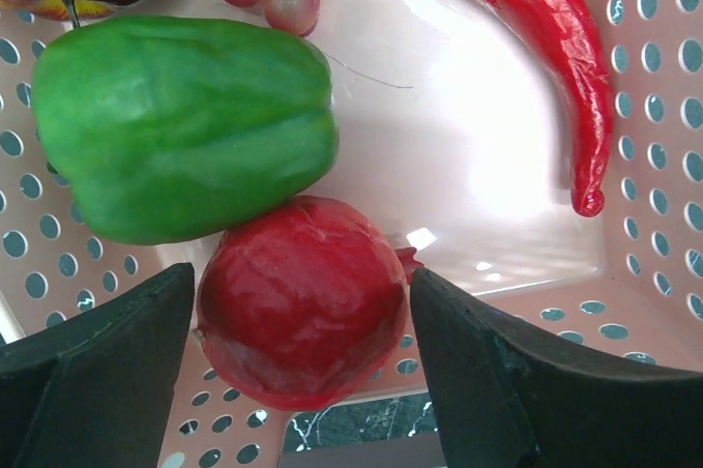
Input: Wider than 2.1 in? I mean the green pepper. Reply YES or NO.
Output: YES
Input: Which sits further from the lens, the red chilli or the round red fruit?
Output: The more distant is the red chilli.
Input: How far would I have to move to get from the green pepper at (181,121) to the round red fruit at (305,297) in a straight line (inches)?
Output: Just about 2.3 in.
